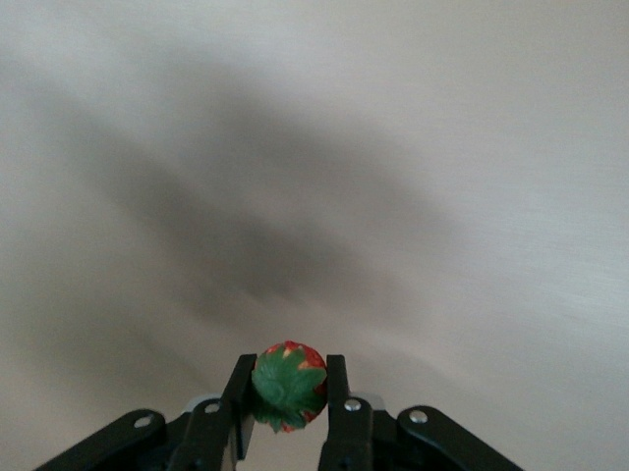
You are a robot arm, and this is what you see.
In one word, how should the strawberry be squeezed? Gently
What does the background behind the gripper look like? It is a plain, pale grey surface with a blurry dark shadow across it.
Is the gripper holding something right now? Yes, there is an object held between its two fingers.
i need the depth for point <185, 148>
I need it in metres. roughly 0.250 m
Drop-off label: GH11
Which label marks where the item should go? The item should go to GH11.
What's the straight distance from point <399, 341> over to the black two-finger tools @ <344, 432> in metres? roughly 0.133 m
